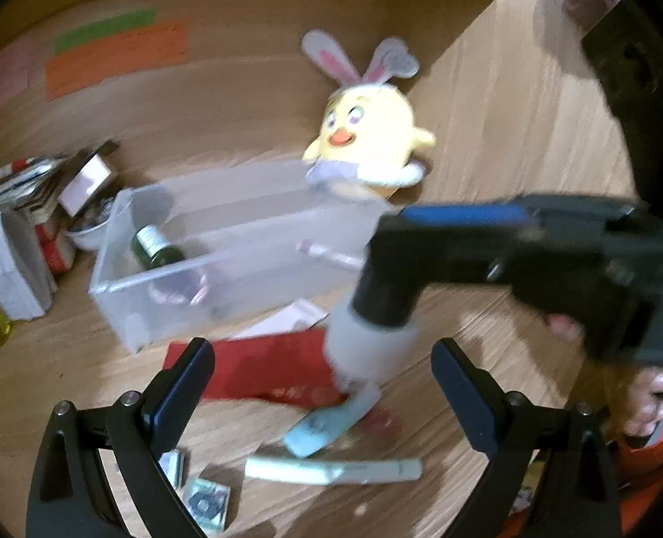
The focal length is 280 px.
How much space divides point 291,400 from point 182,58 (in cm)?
40.4

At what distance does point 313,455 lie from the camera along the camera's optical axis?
14.9 cm

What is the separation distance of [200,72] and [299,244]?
29.6cm

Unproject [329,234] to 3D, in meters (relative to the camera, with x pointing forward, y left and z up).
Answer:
(0.212, 0.002, 0.027)

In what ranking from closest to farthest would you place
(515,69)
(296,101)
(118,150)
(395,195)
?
1. (515,69)
2. (118,150)
3. (296,101)
4. (395,195)

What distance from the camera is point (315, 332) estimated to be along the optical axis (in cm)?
19.8

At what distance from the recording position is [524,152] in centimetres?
25.4

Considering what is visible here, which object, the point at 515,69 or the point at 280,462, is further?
the point at 515,69

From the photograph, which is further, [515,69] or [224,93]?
[224,93]

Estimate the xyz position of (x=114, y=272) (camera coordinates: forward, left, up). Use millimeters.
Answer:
(171, 173, -4)

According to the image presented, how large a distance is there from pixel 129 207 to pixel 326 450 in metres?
0.306

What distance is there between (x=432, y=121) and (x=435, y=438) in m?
0.401

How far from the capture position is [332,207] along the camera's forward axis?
346mm

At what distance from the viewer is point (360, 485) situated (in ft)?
0.443

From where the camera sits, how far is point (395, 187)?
34.5 centimetres

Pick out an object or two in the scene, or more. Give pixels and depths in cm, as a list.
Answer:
- red envelope (256, 369): 16.6 cm
- bin (115, 283): 14.2 cm

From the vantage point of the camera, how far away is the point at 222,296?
201mm

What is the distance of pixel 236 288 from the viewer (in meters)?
0.203
